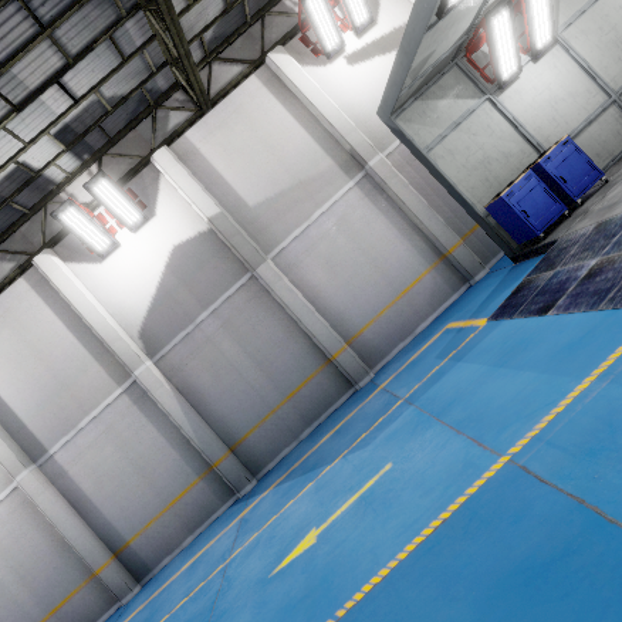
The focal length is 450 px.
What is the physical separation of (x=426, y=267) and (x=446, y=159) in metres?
2.90

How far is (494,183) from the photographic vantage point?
9961 mm

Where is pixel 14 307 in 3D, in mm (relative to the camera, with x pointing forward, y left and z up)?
(11556, 7653, 83)

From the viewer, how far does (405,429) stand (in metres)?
6.47

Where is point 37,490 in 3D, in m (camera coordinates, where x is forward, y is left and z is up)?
(11.05, 6.80, -4.47)

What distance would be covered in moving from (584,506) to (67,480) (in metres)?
12.0

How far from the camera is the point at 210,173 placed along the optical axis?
39.1ft

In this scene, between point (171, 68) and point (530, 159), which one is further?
point (171, 68)

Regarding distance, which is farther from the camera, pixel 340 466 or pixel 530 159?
pixel 530 159

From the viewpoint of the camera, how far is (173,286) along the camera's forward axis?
11.7m

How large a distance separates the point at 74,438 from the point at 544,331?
11.0m

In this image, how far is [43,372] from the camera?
11.5m

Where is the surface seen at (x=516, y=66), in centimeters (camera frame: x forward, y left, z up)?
(987, -436, 521)

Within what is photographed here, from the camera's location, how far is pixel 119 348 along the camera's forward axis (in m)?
11.3

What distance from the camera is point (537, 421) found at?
4.08 m

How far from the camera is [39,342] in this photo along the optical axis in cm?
1152

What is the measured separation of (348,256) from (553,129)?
5.29 metres

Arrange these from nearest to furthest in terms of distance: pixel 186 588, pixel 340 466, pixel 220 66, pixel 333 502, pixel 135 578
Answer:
pixel 333 502 → pixel 340 466 → pixel 186 588 → pixel 135 578 → pixel 220 66

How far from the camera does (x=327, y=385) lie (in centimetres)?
1165

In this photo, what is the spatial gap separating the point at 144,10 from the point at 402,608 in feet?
36.7

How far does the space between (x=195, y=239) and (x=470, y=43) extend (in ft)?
25.2

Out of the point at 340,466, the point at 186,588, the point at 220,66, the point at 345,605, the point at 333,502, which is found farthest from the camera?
the point at 220,66
